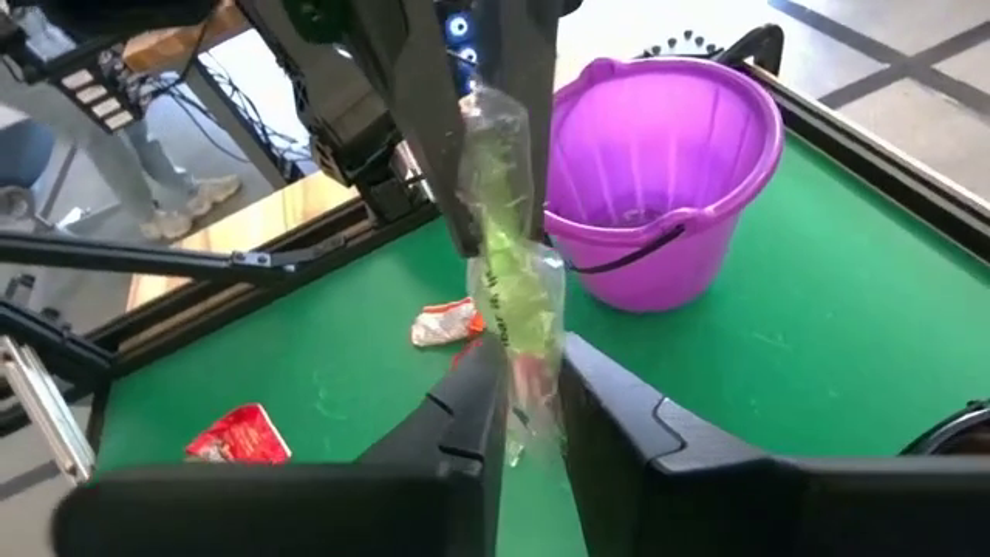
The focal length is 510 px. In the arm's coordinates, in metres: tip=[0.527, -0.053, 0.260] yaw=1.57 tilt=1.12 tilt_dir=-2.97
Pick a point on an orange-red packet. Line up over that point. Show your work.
Orange-red packet: at (242, 440)
Where the gripper would land: (539, 360)
Error right in the image ≈ -0.315 m
Error up in the image ≈ 0.120 m (measured in the arm's xy plane; from this camera angle, the point appears below the landing spot)
Image right, in the arm's axes = (cos(yaw), sin(yaw)) = (cos(1.57), sin(1.57)) = (0.001, 1.000)
Image up, in the arm's axes = (-sin(yaw), cos(yaw)) = (-1.000, 0.001)
Move = error right · image right + error up · image up = -0.315 · (0.001, 1.000) + 0.120 · (-1.000, 0.001) = (-0.120, -0.315) m
Target = tip + move = (0.527, -0.053) + (-0.120, -0.315) = (0.407, -0.368) m
Length of the move = √((-0.120)² + (-0.315)²) = 0.337 m
Lined up already (within 0.02 m)? 0.337 ≥ 0.02, so no
